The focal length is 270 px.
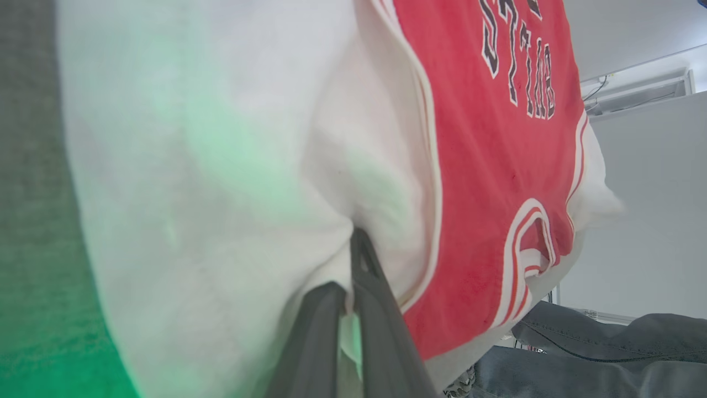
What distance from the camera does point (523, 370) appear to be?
59.6cm

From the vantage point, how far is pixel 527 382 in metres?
0.58

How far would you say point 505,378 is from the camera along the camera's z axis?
0.60 m

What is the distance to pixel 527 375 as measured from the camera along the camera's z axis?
0.59m

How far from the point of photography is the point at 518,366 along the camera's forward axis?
60.7cm
